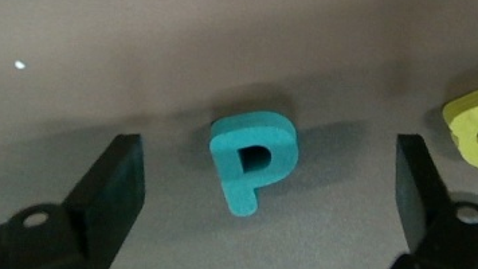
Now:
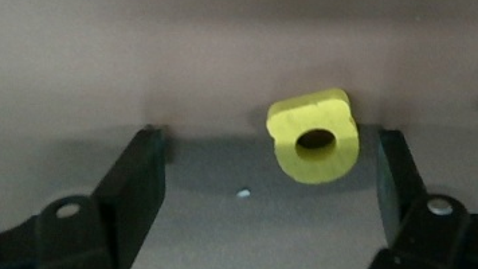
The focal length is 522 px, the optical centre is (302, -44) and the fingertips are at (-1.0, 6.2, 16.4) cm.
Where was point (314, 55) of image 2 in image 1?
out of view
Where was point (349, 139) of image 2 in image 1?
out of view
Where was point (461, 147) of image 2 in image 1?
out of view
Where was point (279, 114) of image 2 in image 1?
[461, 114]
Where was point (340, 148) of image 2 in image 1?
out of view
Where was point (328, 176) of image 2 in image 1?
out of view
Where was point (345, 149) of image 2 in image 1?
out of view
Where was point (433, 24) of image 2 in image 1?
out of view
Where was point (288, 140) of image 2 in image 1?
[469, 135]
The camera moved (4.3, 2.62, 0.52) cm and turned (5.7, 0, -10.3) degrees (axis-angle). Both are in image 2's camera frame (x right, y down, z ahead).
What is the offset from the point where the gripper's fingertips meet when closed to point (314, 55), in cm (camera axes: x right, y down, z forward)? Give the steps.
Match in image 1: out of view, so can't triangulate
Depth ≈ 14.8 cm
Right of the camera = (x - centre x) · depth / focal length = (314 - 302) · 14.8 / 522 = 0.3 cm
Down from the camera = (y - centre y) · depth / focal length = (55 - (-44)) · 14.8 / 522 = 2.8 cm
From the fingertips = (right, down, depth) - fingertips = (0.3, 2.8, 14.8) - (-1.0, 6.2, 16.4) = (1.3, -3.4, -1.6) cm
Between the fingers? no
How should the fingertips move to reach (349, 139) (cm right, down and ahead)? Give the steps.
Match in image 1: out of view, so can't triangulate
Depth ≈ 14.7 cm
Right of the camera = (x - centre x) · depth / focal length = (349 - 302) · 14.7 / 522 = 1.3 cm
Down from the camera = (y - centre y) · depth / focal length = (139 - (-44)) · 14.7 / 522 = 5.2 cm
From the fingertips = (right, down, depth) - fingertips = (1.3, 5.2, 14.7) - (-1.0, 6.2, 16.4) = (2.3, -1.0, -1.7) cm
Between the fingers? maybe
